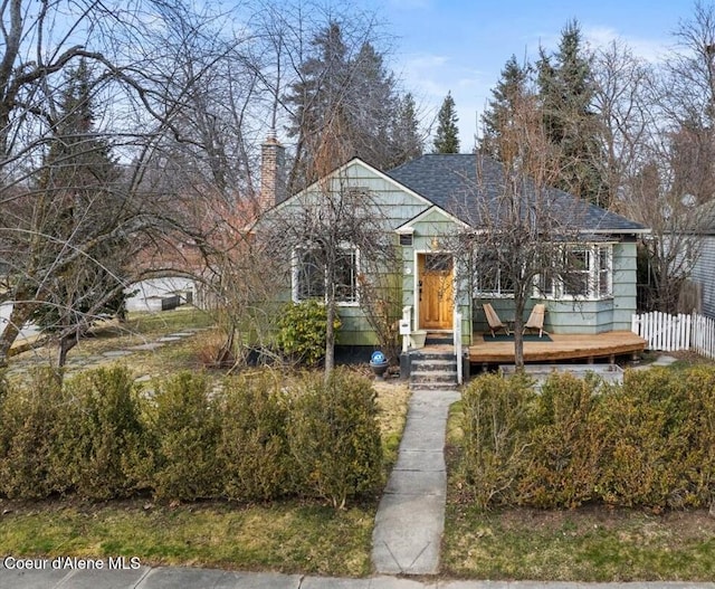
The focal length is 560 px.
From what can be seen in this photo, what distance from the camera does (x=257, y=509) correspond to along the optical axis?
5.37 metres

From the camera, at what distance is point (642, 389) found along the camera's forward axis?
17.2 ft

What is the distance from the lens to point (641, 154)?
24.0 metres

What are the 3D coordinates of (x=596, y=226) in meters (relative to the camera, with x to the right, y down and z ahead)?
(5.65, -1.61, 13.36)

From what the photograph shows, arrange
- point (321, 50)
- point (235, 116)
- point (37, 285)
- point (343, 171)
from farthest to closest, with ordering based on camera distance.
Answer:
point (321, 50) > point (343, 171) > point (235, 116) > point (37, 285)

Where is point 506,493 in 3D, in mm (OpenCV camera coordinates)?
(1367, 1822, 5172)

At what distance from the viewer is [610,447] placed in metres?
5.07

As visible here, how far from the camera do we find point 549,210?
32.0 ft

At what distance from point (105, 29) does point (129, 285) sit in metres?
2.32

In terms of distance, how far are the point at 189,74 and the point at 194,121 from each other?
0.48 meters

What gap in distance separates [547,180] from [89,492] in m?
8.42

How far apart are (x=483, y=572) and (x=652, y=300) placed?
46.9 feet

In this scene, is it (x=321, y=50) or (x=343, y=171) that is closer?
(x=343, y=171)

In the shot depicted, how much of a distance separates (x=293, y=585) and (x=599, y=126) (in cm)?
2670

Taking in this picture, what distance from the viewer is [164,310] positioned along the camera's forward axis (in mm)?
22781

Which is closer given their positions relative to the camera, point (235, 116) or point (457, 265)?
point (235, 116)

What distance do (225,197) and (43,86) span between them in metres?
1.79

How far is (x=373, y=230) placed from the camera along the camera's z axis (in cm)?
1099

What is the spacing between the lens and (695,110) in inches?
886

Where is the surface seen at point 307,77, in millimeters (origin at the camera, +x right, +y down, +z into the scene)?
(-2360, -10290, 26797)

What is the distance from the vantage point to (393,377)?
38.4ft

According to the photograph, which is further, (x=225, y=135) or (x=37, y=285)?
(x=225, y=135)

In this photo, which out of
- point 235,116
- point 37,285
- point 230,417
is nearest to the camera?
point 37,285
